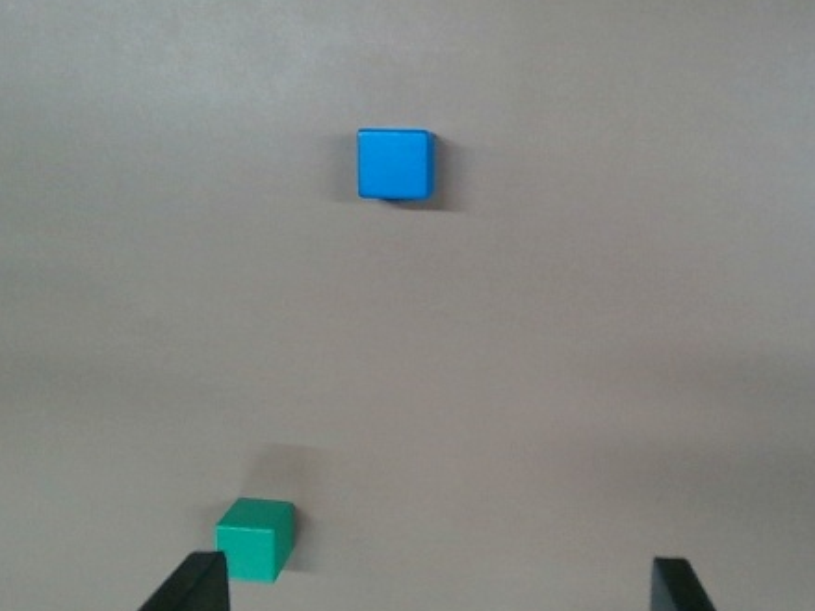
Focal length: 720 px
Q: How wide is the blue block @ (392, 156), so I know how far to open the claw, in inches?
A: Close to 2.1 inches.
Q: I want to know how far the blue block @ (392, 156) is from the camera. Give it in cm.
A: Looks like 51.8 centimetres.
